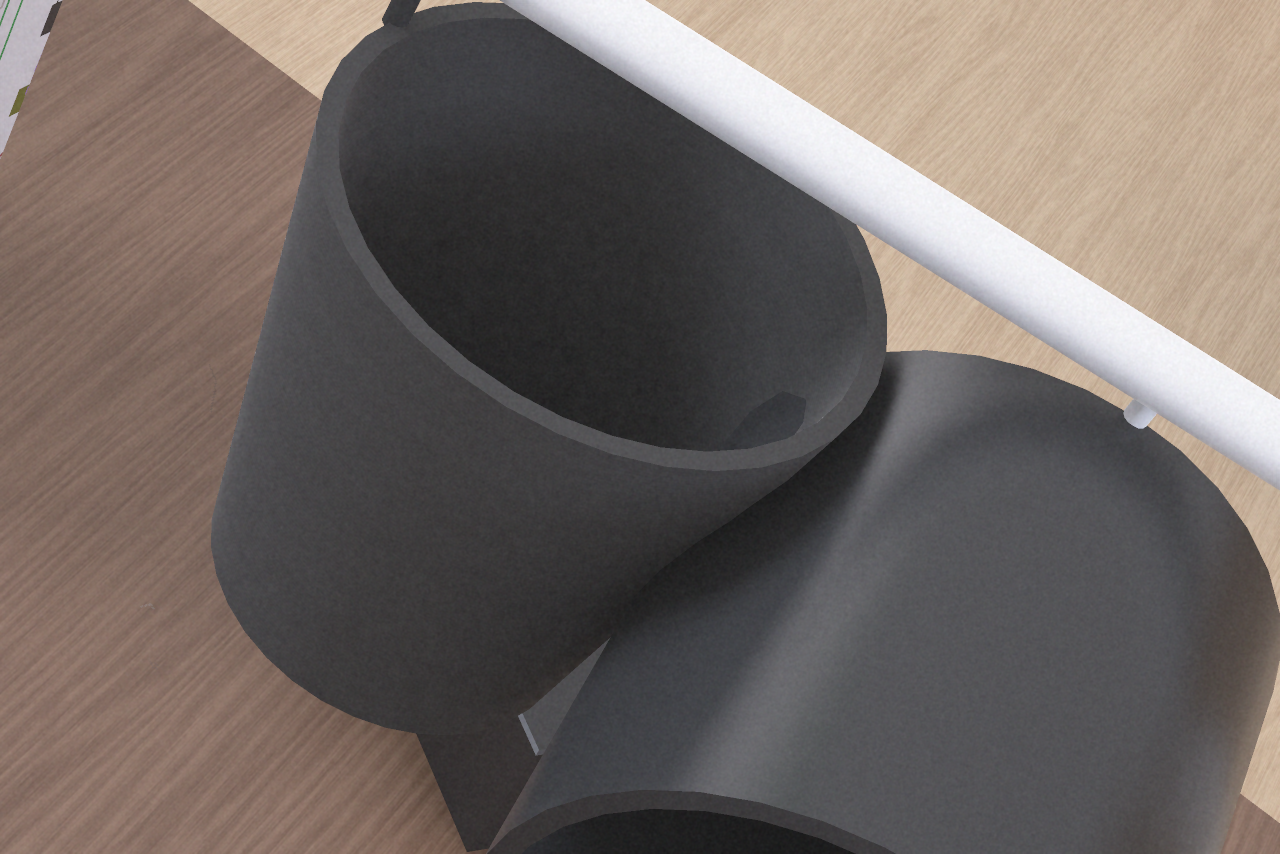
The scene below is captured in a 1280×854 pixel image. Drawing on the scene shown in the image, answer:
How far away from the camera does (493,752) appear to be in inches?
25.19

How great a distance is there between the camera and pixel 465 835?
65.2cm

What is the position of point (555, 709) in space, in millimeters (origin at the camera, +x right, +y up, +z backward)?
(-19, -62, -635)

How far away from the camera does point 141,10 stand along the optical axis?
792 millimetres

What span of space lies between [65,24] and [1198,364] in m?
0.48

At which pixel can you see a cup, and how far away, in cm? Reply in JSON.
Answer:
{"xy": [567, 293], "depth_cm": 42.0}

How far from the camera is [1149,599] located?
1.180 ft

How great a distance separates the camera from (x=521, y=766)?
63.1 cm

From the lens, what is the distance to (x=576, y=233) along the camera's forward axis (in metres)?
0.41

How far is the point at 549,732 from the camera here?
0.63 meters

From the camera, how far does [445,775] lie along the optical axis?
0.66m

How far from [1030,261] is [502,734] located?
0.29 m

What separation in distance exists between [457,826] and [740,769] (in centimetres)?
33.7

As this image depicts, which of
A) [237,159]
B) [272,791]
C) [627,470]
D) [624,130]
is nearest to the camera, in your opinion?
[627,470]

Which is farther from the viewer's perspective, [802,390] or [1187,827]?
[802,390]

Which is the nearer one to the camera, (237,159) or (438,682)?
(438,682)

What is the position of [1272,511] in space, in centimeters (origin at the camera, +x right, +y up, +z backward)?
(47.4, -6.3, -215.5)

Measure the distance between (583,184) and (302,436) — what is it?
6.4 centimetres
